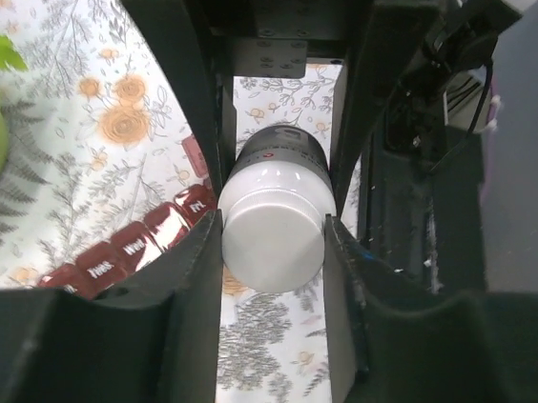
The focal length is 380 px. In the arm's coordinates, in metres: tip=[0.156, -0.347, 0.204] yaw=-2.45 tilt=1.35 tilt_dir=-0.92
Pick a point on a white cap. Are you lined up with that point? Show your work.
White cap: at (272, 231)
Going straight down, the gripper lands at: (275, 222)
Gap right in the picture ≈ -0.004 m
Gap up in the picture ≈ -0.007 m
Picture right, in the arm's axes = (cos(yaw), sin(yaw)) = (cos(-2.45), sin(-2.45)) = (-0.770, -0.638)
Picture up, in the arm's axes = (-sin(yaw), cos(yaw)) = (0.638, -0.770)
Move = gap right · picture right + gap up · picture up = -0.004 · (-0.770, -0.638) + (-0.007) · (0.638, -0.770) = (-0.001, 0.008) m
Goal = tip + move = (0.156, -0.347) + (-0.001, 0.008) = (0.155, -0.339) m
Length of the move = √((-0.001)² + 0.008²) = 0.008 m
Lined up (within 0.02 m)? 0.008 < 0.02, so yes
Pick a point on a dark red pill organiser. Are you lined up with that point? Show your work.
Dark red pill organiser: at (136, 245)
Going straight down, the gripper lands at: (275, 222)
Gap right in the picture ≈ -0.082 m
Gap up in the picture ≈ 0.033 m (measured in the arm's xy plane; from this camera angle, the point appears below the landing spot)
Picture right, in the arm's axes = (cos(yaw), sin(yaw)) = (cos(-2.45), sin(-2.45)) = (-0.770, -0.638)
Picture up, in the arm's axes = (-sin(yaw), cos(yaw)) = (0.638, -0.770)
Move = gap right · picture right + gap up · picture up = -0.082 · (-0.770, -0.638) + 0.033 · (0.638, -0.770) = (0.084, 0.027) m
Goal = tip + move = (0.156, -0.347) + (0.084, 0.027) = (0.240, -0.320) m
Length of the move = √(0.084² + 0.027²) = 0.088 m
Lined up (within 0.02 m)? 0.088 ≥ 0.02, so no
